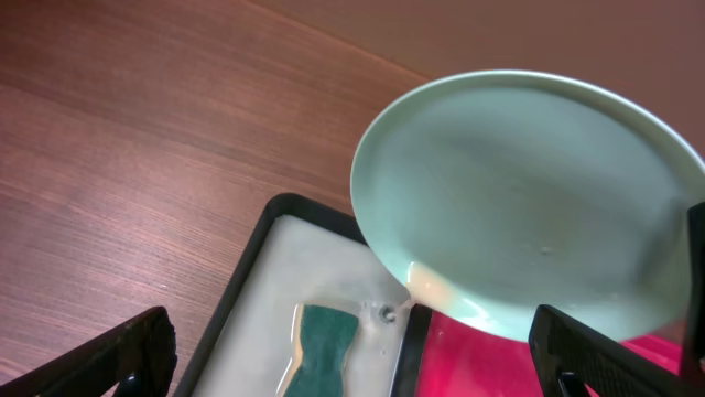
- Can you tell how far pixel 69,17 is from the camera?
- 17.4 in.
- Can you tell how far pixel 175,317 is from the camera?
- 12.8 in.
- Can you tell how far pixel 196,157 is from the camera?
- 15.7 in.
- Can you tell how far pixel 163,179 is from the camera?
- 15.0 in.
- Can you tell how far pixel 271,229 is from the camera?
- 14.9 in.
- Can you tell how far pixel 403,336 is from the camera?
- 14.3 in.
